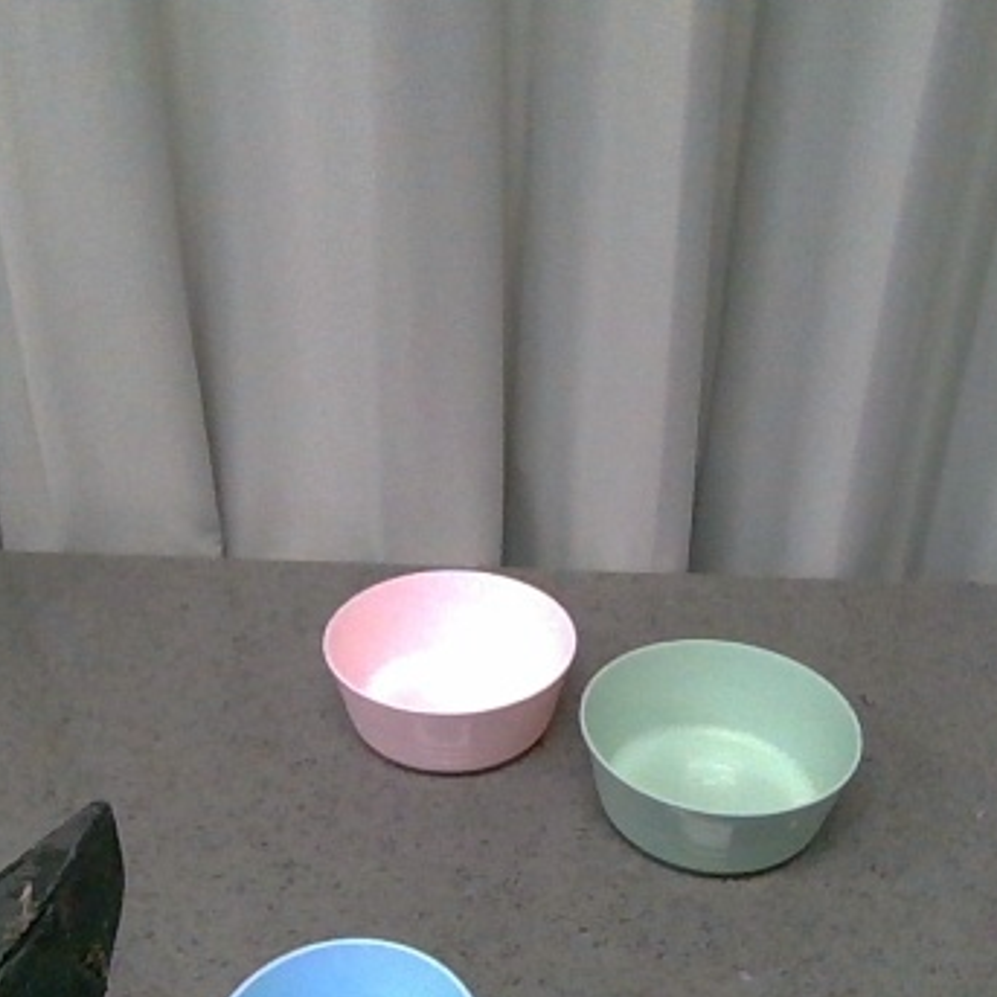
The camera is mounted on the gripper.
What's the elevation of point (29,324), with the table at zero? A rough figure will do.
It's 15 centimetres up.
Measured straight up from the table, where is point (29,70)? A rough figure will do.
It's 28 centimetres up.
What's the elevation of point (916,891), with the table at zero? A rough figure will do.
It's 0 centimetres up.
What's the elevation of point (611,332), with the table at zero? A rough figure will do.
Its height is 15 centimetres.
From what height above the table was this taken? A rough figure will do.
It's 35 centimetres up.
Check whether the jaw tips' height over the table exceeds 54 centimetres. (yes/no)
No.
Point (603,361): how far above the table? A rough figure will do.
Its height is 13 centimetres.
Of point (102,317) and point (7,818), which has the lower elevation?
It's point (7,818).
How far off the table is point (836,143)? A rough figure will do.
Its height is 25 centimetres.
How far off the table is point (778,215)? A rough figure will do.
It's 21 centimetres up.
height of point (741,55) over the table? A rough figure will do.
Its height is 29 centimetres.
